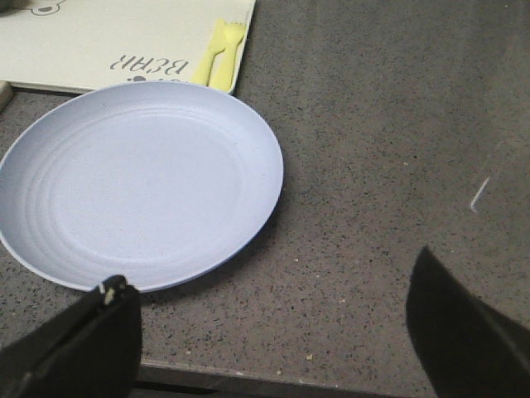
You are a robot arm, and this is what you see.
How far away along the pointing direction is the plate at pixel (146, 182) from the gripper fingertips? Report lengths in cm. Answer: about 24.1 centimetres
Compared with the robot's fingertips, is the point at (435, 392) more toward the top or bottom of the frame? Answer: bottom
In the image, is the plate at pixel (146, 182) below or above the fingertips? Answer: above
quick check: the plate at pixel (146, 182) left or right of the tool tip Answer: left
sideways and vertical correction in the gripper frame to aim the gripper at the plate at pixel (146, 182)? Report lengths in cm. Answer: 10.7 centimetres to the left and 4.9 centimetres down
